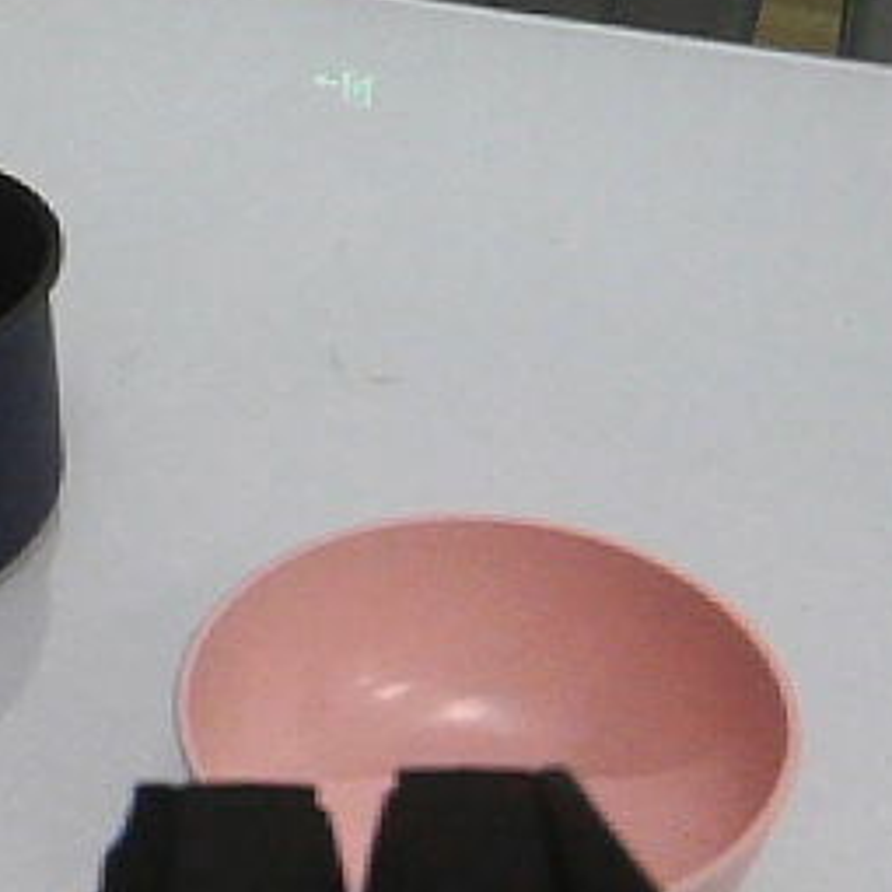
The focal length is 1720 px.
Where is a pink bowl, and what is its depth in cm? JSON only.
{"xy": [439, 641], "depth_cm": 43.8}
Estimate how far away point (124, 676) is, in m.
0.466
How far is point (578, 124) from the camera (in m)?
0.800
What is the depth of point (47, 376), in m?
0.494
